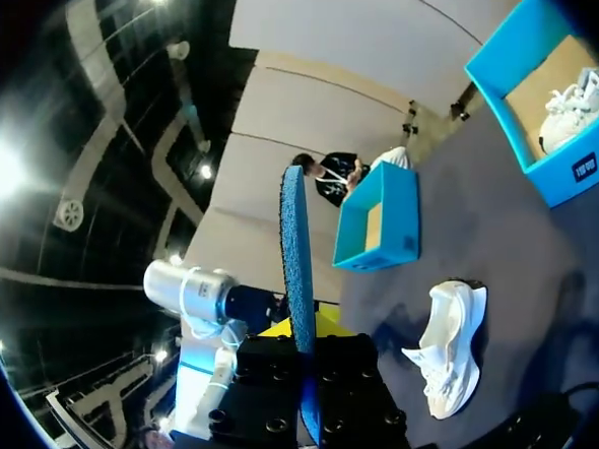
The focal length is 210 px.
Q1. Using depth, how far is the spot at [303, 131] from the spot at [441, 332] (m)?
A1. 2.12m.

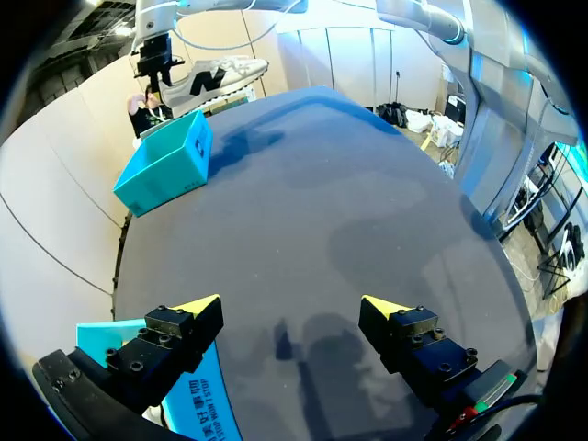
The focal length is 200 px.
Q2. Using depth, how far is the spot at [314, 173] from the spot at [148, 131] (m)?
A2. 1.41m.

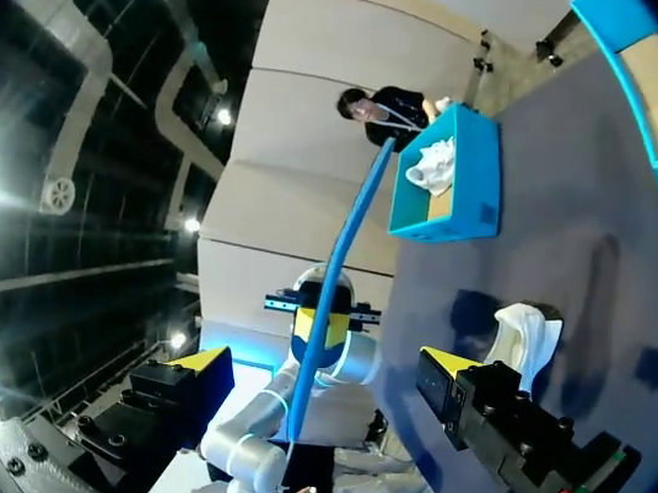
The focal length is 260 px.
Q3. Using depth, how far is the spot at [323, 426] from the spot at [381, 269] (m)?
A3. 1.66m.

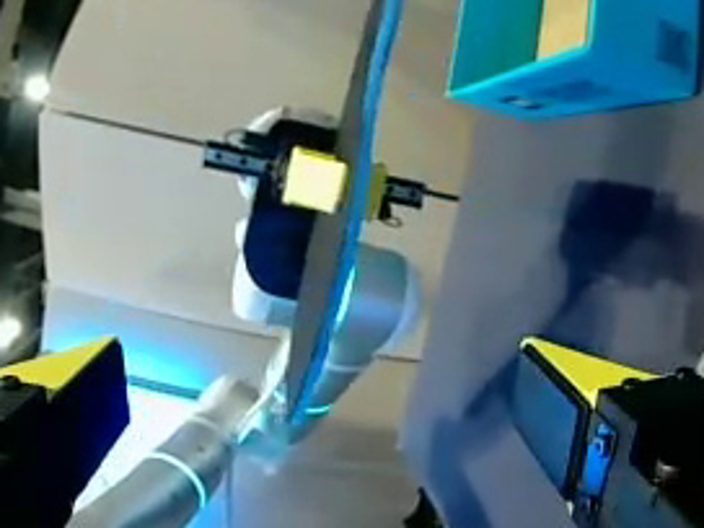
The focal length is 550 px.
Q4. Using depth, how far is the spot at [630, 97] from the spot at [270, 335] (m)?
A4. 1.86m.

